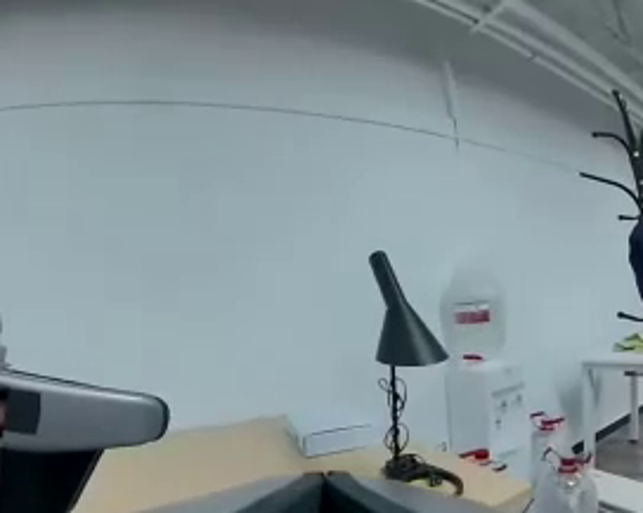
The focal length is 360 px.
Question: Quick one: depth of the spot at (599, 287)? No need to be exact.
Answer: Around 2.4 meters.

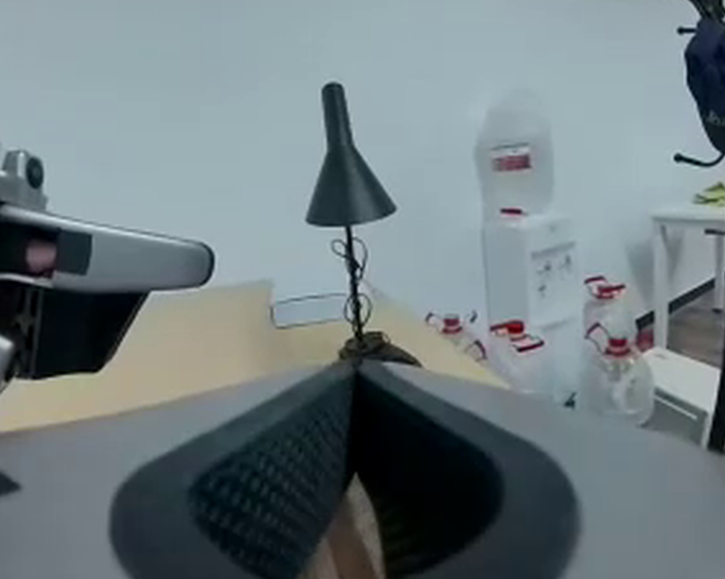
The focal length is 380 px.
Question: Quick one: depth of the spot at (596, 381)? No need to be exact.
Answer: Around 1.2 meters.

